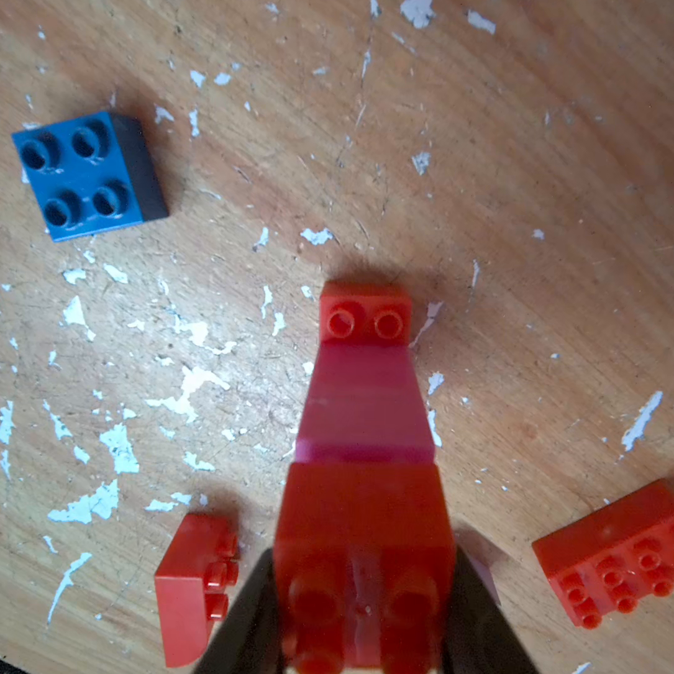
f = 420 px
[request] Viewing this photo the right way up, on which side of the long red brick @ (624,552) does the blue brick @ (88,174) appear: right or left?
A. right
B. left
[reply] B.
[request] If the two objects switched spots, which would shift left in the camera's view, the blue brick @ (88,174) or the long red brick @ (624,552)?
A. the blue brick
B. the long red brick
[reply] B.
[request] With y growing downward, would a filter keeping objects whose y is greater than the y of the long red brick @ (624,552) keep the blue brick @ (88,174)?
A. yes
B. no
[reply] B.
[request] If a level laser beam moves upward across the image from its bottom, which of the long red brick @ (624,552) or the blue brick @ (88,174) does it cross first?
A. the blue brick
B. the long red brick
[reply] B.
